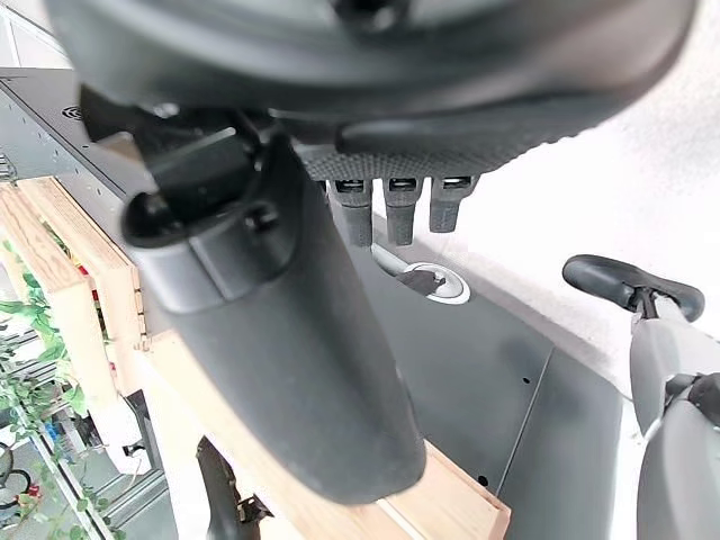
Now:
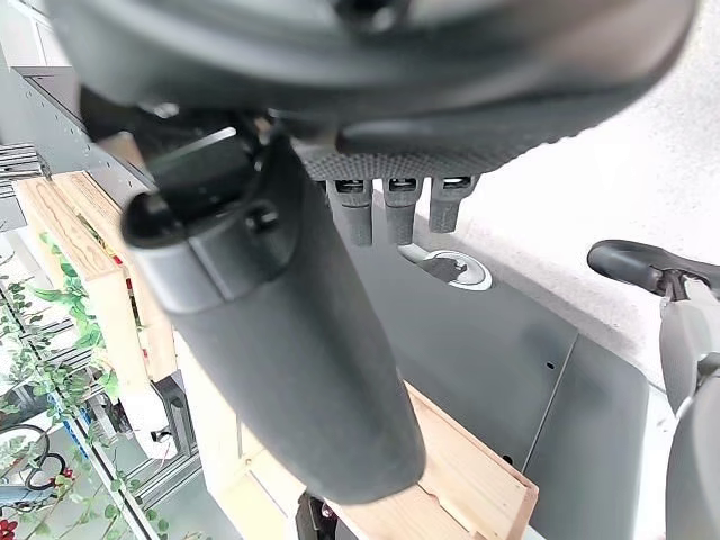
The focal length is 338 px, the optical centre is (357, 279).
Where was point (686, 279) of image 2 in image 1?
[657, 297]
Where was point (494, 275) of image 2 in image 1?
[472, 288]
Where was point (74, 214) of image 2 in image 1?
[39, 222]
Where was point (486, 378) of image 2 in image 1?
[463, 394]
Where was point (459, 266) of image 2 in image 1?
[438, 278]
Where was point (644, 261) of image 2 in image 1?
[616, 277]
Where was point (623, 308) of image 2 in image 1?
[596, 322]
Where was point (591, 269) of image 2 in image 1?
[566, 283]
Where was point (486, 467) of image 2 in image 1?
[461, 489]
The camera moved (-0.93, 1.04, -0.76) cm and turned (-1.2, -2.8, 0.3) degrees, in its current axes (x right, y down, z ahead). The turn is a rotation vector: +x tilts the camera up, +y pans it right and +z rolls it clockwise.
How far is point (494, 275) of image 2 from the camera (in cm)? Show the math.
Same point in image 1: (472, 288)
Lens distortion: small
With the camera's turn undone = (472, 288) rotated by (1.2, 2.8, -0.3) degrees = (491, 280)
Parallax in y = 280 - 275 = 5 px, too small to triangulate
Depth ≈ 66.8 cm
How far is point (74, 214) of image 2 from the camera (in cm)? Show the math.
Same point in image 1: (39, 222)
Lens distortion: small
With the camera's turn undone = (39, 222) rotated by (1.2, 2.8, -0.3) degrees = (67, 219)
Parallax in x = 67 - 74 = -7 px, too small to triangulate
Depth ≈ 73.5 cm
